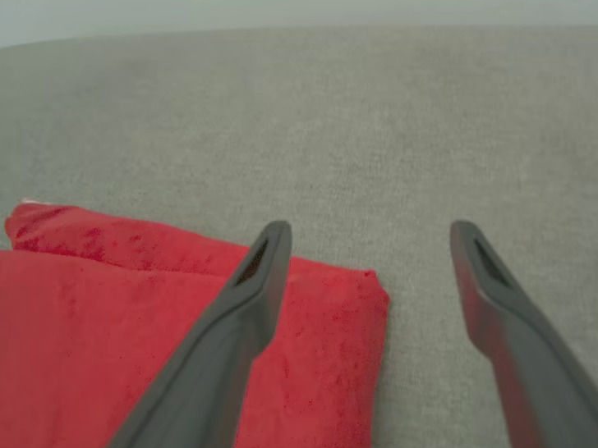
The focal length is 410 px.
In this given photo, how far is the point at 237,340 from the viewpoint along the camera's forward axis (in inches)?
3.06

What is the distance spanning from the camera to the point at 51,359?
0.203 m

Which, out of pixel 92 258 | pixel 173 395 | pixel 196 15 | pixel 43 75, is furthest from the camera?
pixel 196 15

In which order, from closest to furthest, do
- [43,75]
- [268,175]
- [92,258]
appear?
[92,258] < [268,175] < [43,75]

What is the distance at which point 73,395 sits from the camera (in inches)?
7.59

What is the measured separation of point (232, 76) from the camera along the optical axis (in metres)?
0.383

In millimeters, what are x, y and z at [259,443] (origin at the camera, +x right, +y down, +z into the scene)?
(-15, 87, 166)

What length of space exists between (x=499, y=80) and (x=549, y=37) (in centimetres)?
9.9

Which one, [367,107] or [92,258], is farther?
[367,107]

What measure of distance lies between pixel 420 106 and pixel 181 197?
0.608ft

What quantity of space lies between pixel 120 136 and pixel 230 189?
13.0 cm

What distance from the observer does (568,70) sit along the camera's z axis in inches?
11.52

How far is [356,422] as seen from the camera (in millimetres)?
162

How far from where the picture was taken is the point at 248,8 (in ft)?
2.083

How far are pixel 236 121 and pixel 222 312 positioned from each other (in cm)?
27.1

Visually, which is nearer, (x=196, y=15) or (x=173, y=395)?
(x=173, y=395)

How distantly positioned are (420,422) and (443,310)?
0.173 ft

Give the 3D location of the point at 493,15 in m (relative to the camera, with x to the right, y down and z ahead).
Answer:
(0.266, -0.290, 0.510)

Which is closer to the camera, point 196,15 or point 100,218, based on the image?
point 100,218

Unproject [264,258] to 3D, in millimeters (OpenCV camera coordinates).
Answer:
(-8, 8, 96)

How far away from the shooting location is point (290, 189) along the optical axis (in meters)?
0.267

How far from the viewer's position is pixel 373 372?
17.5cm

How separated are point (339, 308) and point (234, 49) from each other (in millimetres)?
341
